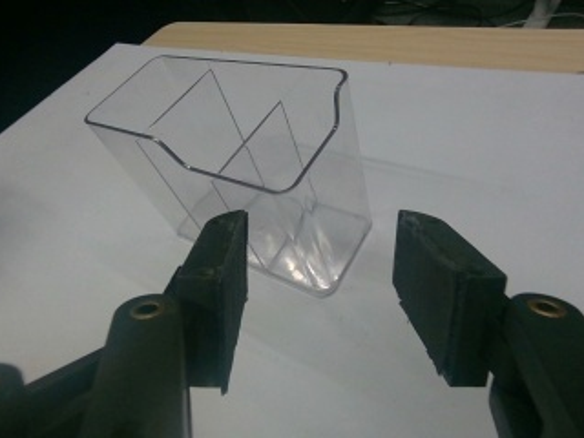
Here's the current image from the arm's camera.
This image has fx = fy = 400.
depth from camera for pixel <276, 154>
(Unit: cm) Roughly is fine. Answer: About 21cm
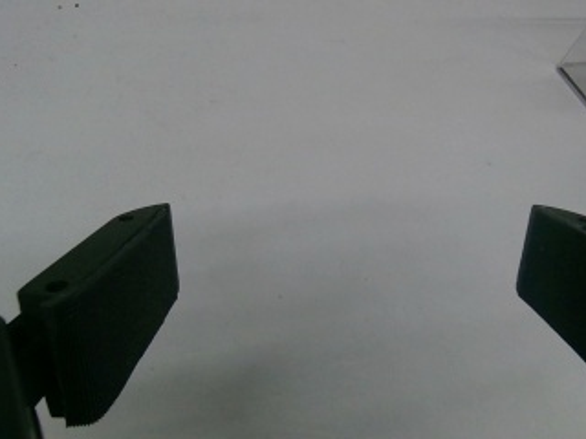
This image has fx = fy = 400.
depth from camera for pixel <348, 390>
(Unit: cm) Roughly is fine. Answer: About 13cm
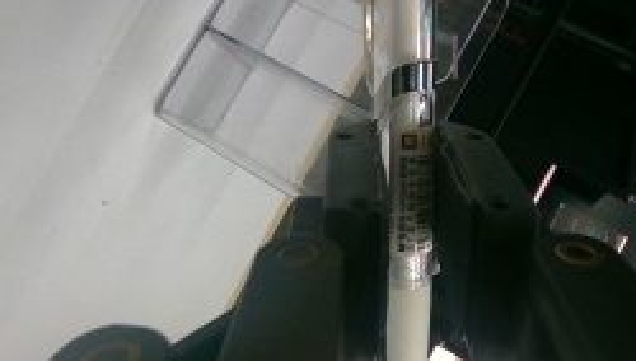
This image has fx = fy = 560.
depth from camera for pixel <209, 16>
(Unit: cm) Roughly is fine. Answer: About 23cm
